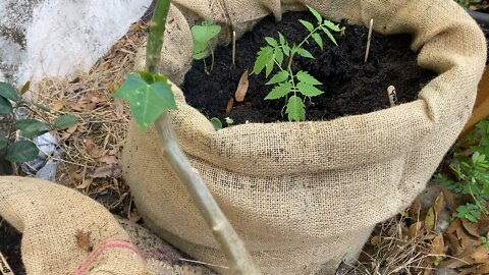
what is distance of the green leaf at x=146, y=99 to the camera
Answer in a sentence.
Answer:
The green leaf at x=146, y=99 sits about 97 cm away.
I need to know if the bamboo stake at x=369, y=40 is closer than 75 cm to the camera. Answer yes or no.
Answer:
No.
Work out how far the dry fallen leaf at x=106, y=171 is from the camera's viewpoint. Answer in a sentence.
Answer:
The camera is 157 cm from the dry fallen leaf at x=106, y=171.
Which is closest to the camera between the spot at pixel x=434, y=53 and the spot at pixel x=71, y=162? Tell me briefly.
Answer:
the spot at pixel x=434, y=53
